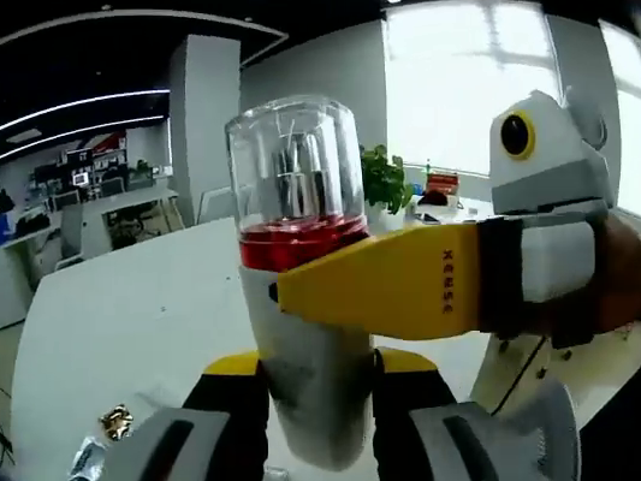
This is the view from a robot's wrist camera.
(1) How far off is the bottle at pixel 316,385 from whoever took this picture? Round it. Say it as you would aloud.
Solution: Eight centimetres
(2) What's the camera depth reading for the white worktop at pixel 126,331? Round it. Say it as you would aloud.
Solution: Forty-one centimetres
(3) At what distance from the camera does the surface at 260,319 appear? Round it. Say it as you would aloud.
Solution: Eight centimetres
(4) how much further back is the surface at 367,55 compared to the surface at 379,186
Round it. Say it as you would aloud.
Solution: One hundred twenty-four centimetres
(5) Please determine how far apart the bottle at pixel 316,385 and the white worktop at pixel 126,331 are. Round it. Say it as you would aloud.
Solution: Fifty-six centimetres
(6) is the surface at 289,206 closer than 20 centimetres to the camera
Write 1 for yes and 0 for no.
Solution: 1
